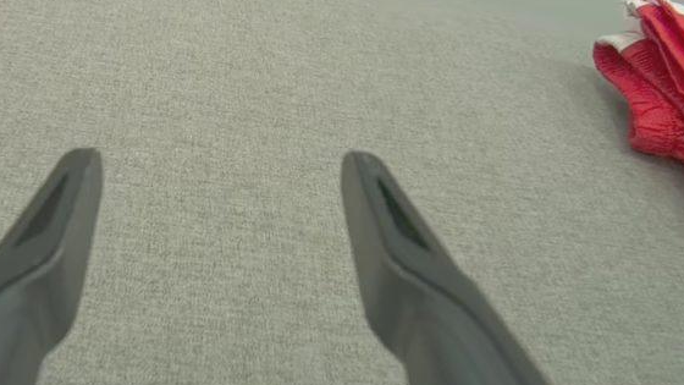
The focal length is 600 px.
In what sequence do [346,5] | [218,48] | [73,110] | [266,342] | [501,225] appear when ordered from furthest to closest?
[346,5], [218,48], [501,225], [73,110], [266,342]

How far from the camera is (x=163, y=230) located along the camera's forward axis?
21.3 centimetres

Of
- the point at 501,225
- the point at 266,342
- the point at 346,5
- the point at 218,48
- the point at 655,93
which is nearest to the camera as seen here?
the point at 266,342

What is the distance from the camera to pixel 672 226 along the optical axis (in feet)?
1.024

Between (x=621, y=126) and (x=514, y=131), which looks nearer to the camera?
(x=514, y=131)

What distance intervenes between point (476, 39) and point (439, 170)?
164 mm

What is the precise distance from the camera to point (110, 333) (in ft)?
0.595

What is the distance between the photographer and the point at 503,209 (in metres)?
0.282

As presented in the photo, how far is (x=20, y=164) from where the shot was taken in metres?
0.211

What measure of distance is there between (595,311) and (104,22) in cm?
26.3

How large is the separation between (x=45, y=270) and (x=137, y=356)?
4.60 inches

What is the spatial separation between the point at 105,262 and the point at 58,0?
0.613 feet

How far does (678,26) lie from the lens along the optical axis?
358 millimetres

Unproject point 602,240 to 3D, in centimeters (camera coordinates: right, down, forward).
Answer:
(10.9, 1.9, 28.9)

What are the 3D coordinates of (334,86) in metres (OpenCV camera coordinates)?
(-0.004, -0.056, 0.316)

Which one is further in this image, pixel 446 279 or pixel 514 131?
pixel 514 131

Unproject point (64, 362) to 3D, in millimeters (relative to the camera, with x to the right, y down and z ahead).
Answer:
(-82, 52, 170)

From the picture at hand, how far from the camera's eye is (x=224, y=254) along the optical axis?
0.706 feet

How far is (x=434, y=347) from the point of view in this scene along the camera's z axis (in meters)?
0.076

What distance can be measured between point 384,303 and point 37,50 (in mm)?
249

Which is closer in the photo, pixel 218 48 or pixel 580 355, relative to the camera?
pixel 580 355

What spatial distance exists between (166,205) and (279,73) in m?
0.115

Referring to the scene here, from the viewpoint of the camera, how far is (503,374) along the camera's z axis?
0.072 m
